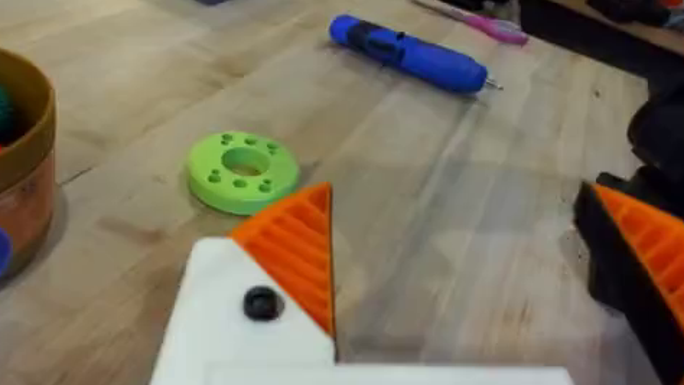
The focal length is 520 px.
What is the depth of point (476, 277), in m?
0.406
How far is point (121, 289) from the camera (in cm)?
32.6
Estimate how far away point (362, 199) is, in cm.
44.9
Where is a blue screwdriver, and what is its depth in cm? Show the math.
Pixel: (433, 62)
Edges: (331, 27), (500, 89)
Size in pixels = √((500 - 331)² + (89 - 27)²) = 180 px
True size ≈ 24.0 cm
Distance from the camera = focal length × true size / size in pixels = 520 × 24.0 / 180 = 69.3 cm
